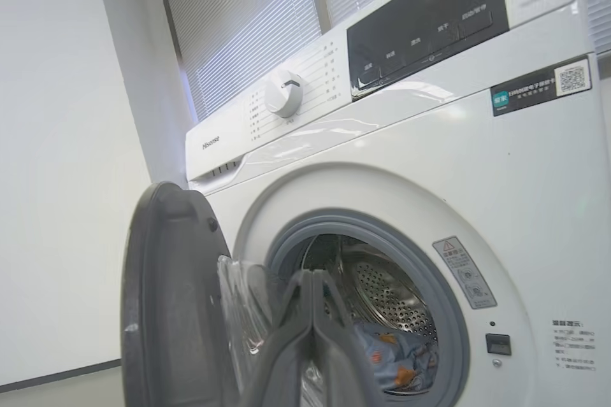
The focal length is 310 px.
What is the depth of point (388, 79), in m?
0.313
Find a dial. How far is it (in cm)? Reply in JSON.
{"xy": [283, 94], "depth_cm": 40.0}
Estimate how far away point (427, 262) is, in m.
0.333
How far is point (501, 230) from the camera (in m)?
0.270
